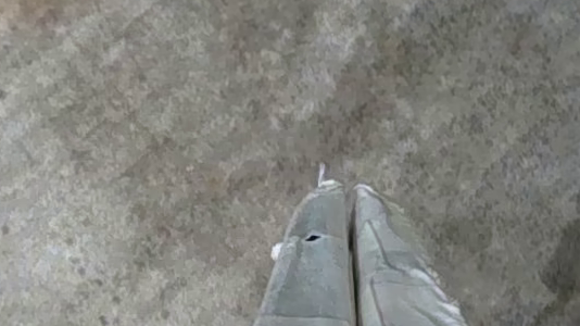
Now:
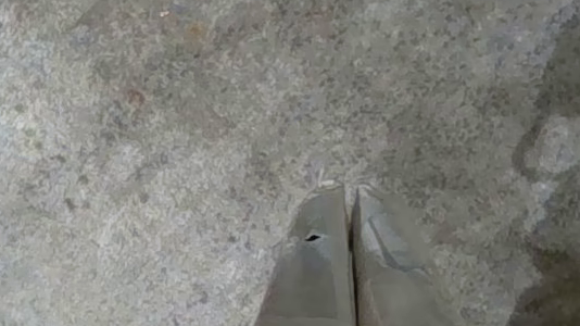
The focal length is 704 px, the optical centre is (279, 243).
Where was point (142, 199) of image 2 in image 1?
[164, 316]
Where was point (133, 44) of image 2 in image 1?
[164, 191]
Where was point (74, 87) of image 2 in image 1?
[115, 224]
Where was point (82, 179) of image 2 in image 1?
[114, 299]
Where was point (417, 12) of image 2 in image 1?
[383, 167]
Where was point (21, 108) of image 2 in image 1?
[70, 241]
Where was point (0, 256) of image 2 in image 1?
out of view
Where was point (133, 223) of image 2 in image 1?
out of view
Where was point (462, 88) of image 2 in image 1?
[421, 224]
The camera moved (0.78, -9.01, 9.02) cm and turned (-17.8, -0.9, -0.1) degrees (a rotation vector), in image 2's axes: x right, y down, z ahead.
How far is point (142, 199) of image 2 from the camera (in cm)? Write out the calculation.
Match in image 1: (164, 316)
Lens distortion: small
Without the rotation = (164, 316) rotated by (17.8, 0.9, 0.1) degrees = (174, 95)
Shift in y = 95 - 199 = -104 px
Pixels from centre = 95 - 243 = -148 px
Depth = (focal length * move down - pixels from centre * move ahead) / shift = (704 * (-9.01) - (-148) * 9.02) / (-104) = (-6343.04 - (-1334.96)) / (-104) = -5008.08 / (-104) = 48.2 cm
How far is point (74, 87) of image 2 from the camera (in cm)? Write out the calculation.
Match in image 1: (115, 224)
Lens distortion: small
Without the rotation = (115, 224) rotated by (17.8, 0.9, 0.1) degrees = (118, -4)
Shift in y = -4 - 87 = -91 px
Pixels from centre = -4 - 243 = -247 px
Depth = (focal length * move down - pixels from centre * move ahead) / shift = (704 * (-9.01) - (-247) * 9.02) / (-91) = (-6343.04 - (-2227.94)) / (-91) = -4115.1 / (-91) = 45.2 cm
